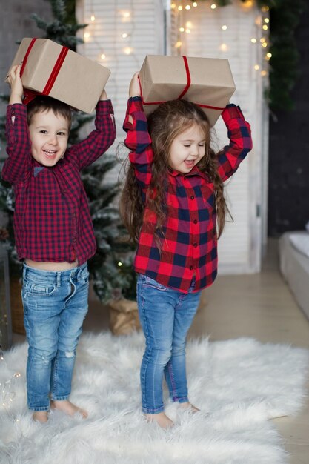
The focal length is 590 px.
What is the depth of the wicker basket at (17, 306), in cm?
288.7
